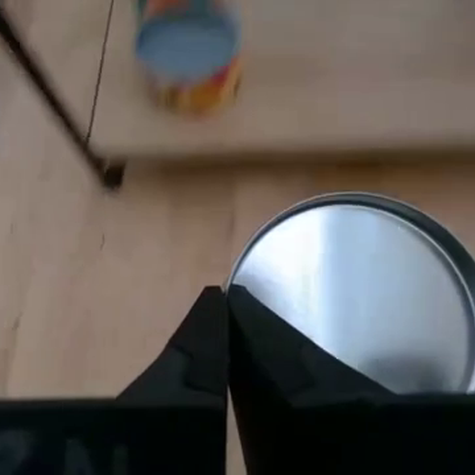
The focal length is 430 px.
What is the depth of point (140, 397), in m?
0.055
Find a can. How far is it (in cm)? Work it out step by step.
Location: (186, 38)
Edges: (137, 57), (239, 57)
Span in the image = 239 - 137 = 102 px
Physical span ≈ 6.1 cm
Depth = focal length × physical span / span in the image = 430 × 6.1 / 102 = 25.7 cm
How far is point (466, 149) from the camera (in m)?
0.240
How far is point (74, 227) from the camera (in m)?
0.298
